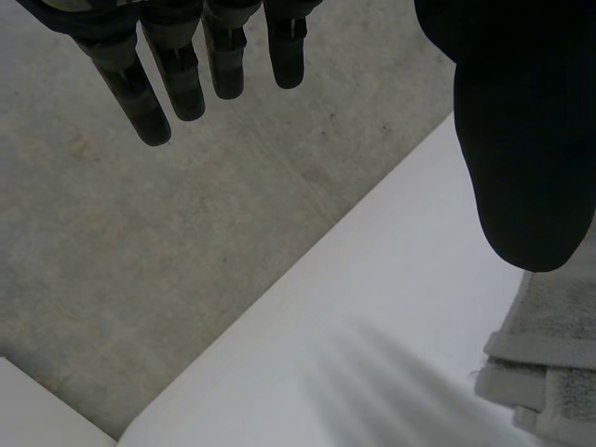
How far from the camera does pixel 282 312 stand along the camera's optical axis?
581 mm

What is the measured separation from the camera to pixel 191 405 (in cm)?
54.3

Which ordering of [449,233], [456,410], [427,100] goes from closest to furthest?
1. [456,410]
2. [449,233]
3. [427,100]

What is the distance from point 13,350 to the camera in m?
0.60

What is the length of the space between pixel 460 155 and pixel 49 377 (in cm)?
77.6

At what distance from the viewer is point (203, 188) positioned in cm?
66.3

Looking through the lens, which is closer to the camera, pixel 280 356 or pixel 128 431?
pixel 280 356

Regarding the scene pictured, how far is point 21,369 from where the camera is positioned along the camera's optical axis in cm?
60.1

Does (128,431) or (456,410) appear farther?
(128,431)

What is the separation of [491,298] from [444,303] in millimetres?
44

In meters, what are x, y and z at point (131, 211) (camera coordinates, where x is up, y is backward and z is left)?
(0.026, -0.632, 0.290)

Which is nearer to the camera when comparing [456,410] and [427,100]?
[456,410]

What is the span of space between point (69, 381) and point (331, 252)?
50.4cm

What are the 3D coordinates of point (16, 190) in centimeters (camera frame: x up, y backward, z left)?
(5.8, -57.9, 45.2)

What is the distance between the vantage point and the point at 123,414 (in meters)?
0.66

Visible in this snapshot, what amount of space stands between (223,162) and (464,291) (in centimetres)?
47.8

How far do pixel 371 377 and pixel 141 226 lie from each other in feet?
1.57

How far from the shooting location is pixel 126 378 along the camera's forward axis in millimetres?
653

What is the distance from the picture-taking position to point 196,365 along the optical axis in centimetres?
66.3

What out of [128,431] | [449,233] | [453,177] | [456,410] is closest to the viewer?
[456,410]

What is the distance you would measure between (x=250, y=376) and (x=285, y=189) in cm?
35.4

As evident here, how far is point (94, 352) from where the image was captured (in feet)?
2.08

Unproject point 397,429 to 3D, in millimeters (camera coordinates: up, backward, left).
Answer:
(-152, -271, -73)
